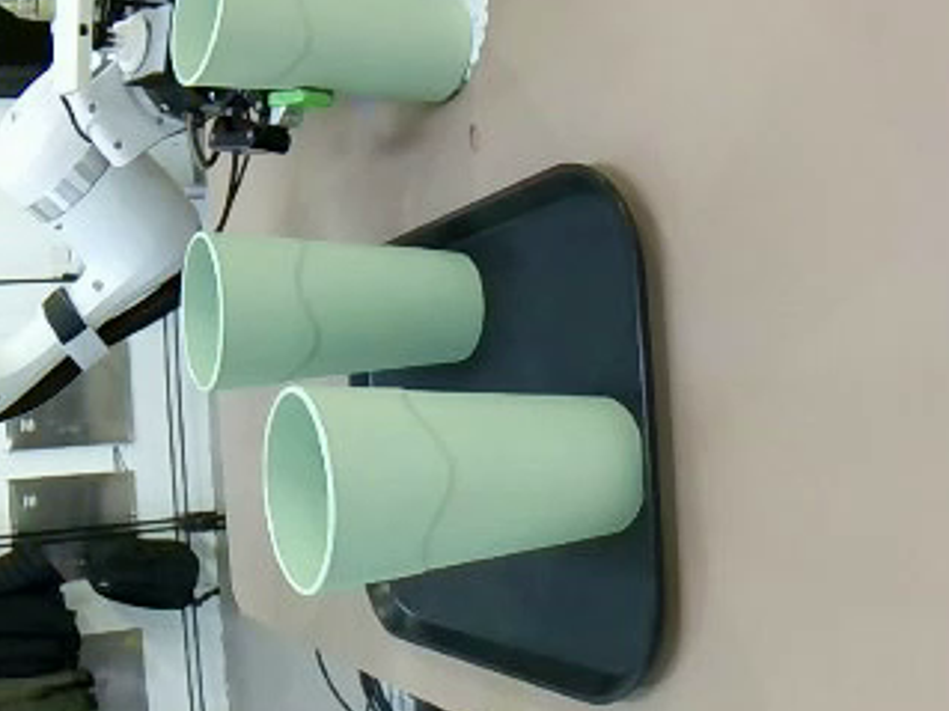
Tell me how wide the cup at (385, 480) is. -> 2.8in
